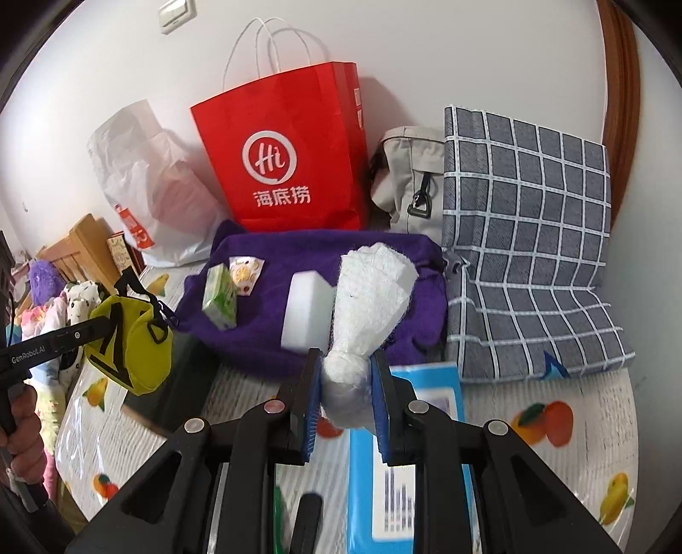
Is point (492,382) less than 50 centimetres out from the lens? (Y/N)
Y
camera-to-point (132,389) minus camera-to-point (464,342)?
-9.3 centimetres
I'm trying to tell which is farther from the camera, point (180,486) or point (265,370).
Point (265,370)
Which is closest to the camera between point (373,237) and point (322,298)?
Point (322,298)
